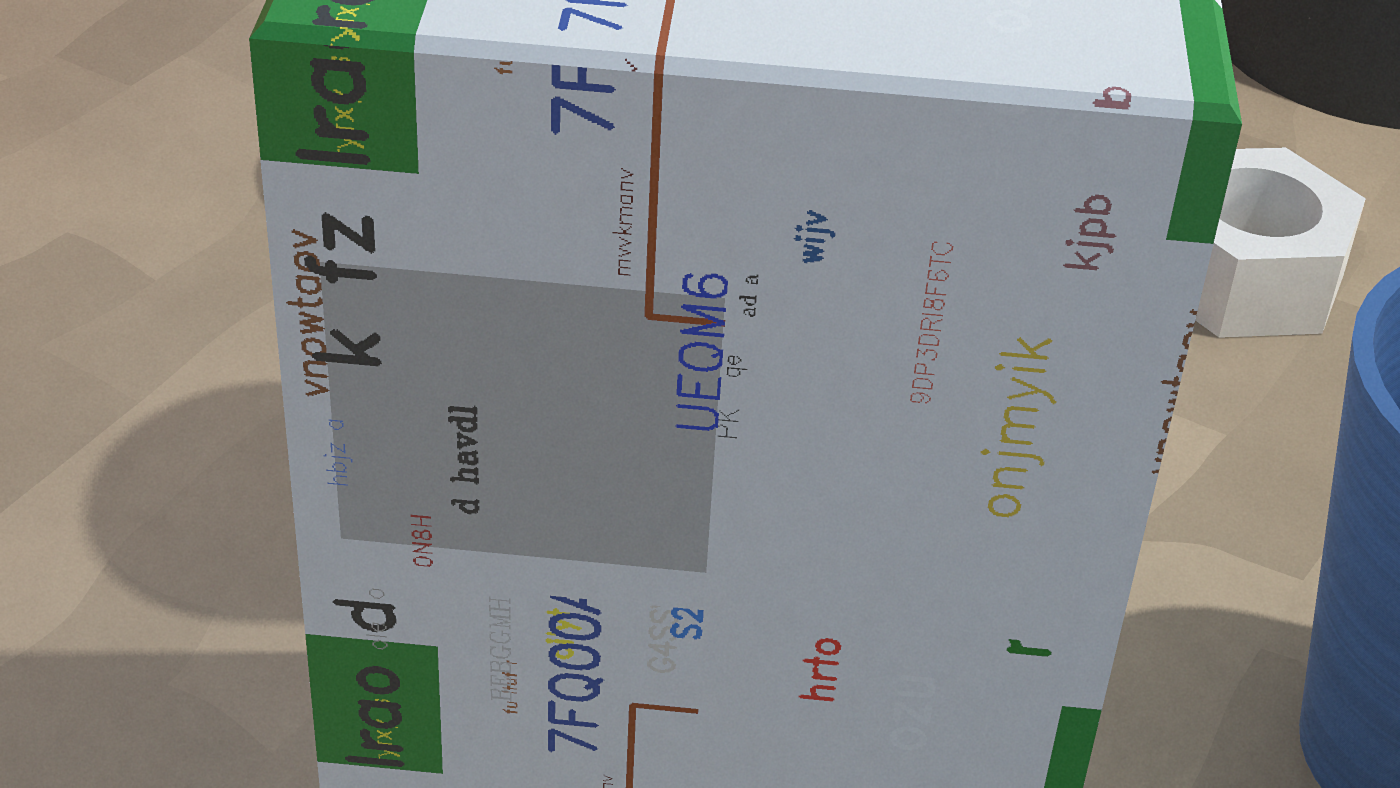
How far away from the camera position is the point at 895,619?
164mm

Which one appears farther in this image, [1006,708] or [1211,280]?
[1211,280]

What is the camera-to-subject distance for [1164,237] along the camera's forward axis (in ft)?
0.461

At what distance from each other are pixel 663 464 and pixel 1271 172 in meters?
0.352

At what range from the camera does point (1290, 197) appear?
483 mm

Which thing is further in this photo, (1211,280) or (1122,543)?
(1211,280)

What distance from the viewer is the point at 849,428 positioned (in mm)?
153

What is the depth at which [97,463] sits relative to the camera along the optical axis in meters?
0.426

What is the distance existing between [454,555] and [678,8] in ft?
0.149

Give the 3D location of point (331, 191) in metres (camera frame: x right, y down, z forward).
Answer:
(-0.023, -0.013, 0.144)

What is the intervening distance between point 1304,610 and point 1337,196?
0.105 meters

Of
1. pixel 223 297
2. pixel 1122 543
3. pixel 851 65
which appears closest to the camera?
pixel 851 65

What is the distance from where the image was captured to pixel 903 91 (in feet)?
0.445

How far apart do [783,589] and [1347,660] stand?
0.715 feet

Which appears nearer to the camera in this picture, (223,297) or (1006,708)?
(1006,708)

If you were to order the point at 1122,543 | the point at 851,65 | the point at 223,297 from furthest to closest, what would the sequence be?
the point at 223,297
the point at 1122,543
the point at 851,65

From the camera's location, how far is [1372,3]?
0.516m

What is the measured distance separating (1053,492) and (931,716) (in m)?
0.024

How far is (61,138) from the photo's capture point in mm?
505

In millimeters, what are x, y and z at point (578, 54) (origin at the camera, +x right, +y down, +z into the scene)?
(-7, -20, 136)

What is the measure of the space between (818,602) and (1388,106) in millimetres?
405

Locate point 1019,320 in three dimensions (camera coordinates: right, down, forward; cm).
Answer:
(2.0, -0.5, 14.6)

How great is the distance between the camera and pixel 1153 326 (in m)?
0.145
